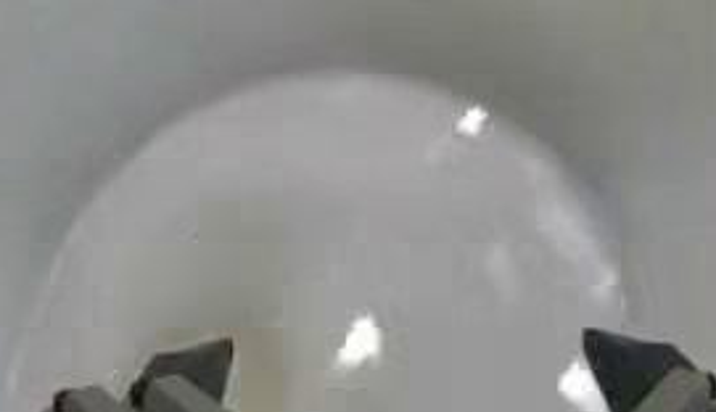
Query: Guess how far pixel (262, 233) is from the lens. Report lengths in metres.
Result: around 0.432m
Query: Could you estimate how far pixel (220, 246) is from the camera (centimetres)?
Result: around 42.7cm
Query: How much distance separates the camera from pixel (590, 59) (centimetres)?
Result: around 47.4cm
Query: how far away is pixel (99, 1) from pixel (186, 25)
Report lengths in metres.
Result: around 0.042m
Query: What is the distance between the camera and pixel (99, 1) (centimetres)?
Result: around 41.2cm
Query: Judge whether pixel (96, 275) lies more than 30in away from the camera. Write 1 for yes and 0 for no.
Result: 0
